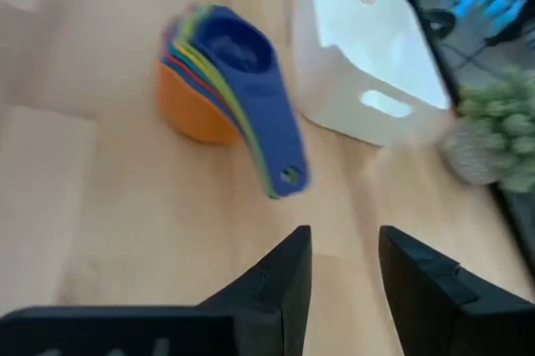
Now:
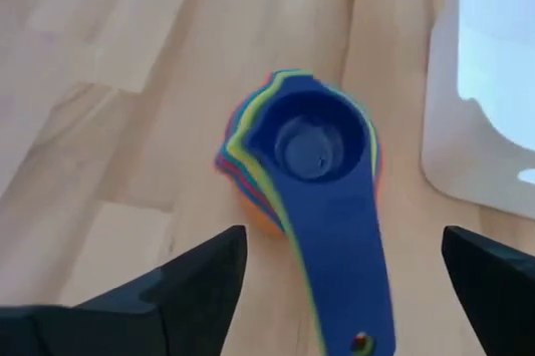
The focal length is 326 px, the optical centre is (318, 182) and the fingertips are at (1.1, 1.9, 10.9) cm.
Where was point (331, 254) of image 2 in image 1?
[266, 119]
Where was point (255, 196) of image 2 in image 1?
[200, 84]
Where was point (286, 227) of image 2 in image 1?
[232, 103]
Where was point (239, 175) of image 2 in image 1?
[184, 68]
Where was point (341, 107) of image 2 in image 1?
[253, 33]
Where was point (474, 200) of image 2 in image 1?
[332, 127]
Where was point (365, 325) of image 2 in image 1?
[290, 161]
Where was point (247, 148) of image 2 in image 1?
[194, 46]
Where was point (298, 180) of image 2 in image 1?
[235, 72]
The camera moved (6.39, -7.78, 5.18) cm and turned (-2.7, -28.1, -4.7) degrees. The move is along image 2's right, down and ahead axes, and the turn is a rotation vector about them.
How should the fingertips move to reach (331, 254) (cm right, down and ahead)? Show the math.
Match in image 1: (266, 119)
Lens distortion: small
With the camera's turn undone = (266, 119) rotated by (2.7, 28.1, 4.7) degrees = (437, 102)
Disparity in y = 102 − 254 = -152 px
Pixels from centre = 102 − 182 = -80 px
Depth = (focal length × move down − pixels from centre × move ahead) ÷ disparity = (326 × (-7.78) − (-80) × 5.18) ÷ (-152) = (-2536.28 − (-414.4)) ÷ (-152) = -2121.88 ÷ (-152) = 14.0 cm
Right of the camera = (x − centre x) × depth ÷ focal length = (331 − 318) × 14.0 ÷ 326 = 0.6 cm
Down from the camera = (y − centre y) × depth ÷ focal length = (254 − 182) × 14.0 ÷ 326 = 3.1 cm
From the fingertips = (right, down, depth) − fingertips = (0.6, 3.1, 14.0) − (1.1, 1.9, 10.9) = (-0.5, 1.2, 3.1) cm
Between the fingers? no
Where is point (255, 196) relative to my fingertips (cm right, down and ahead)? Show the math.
Match in image 1: (200, 84)
Lens distortion: small
With the camera's turn undone = (200, 84) rotated by (2.7, 28.1, 4.7) degrees = (373, 69)
Disparity in y = 69 − 196 = -127 px
Pixels from centre = 69 − 182 = -113 px
Depth = (focal length × move down − pixels from centre × move ahead) ÷ disparity = (326 × (-7.78) − (-113) × 5.18) ÷ (-127) = (-2536.28 − (-585.34)) ÷ (-127) = -1950.94 ÷ (-127) = 15.4 cm
Right of the camera = (x − centre x) × depth ÷ focal length = (255 − 318) × 15.4 ÷ 326 = -3.0 cm
Down from the camera = (y − centre y) × depth ÷ focal length = (196 − 182) × 15.4 ÷ 326 = 0.7 cm
From the fingertips = (right, down, depth) − fingertips = (-3.0, 0.7, 15.4) − (1.1, 1.9, 10.9) = (-4.1, -1.2, 4.5) cm
Between the fingers? no
